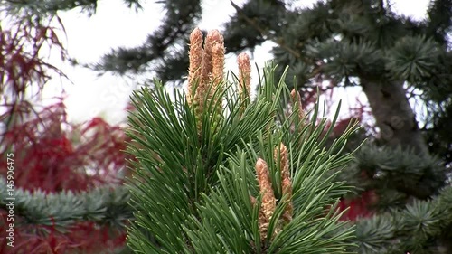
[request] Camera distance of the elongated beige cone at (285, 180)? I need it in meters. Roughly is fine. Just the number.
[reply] 0.8
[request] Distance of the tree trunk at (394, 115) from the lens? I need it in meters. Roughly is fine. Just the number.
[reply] 2.9
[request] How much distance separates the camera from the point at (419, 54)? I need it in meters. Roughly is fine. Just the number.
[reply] 2.3
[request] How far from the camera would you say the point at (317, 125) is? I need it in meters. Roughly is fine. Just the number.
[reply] 1.0
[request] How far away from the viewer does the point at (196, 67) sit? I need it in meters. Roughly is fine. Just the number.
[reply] 0.9
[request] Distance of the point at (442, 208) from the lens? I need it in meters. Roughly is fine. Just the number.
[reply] 2.1
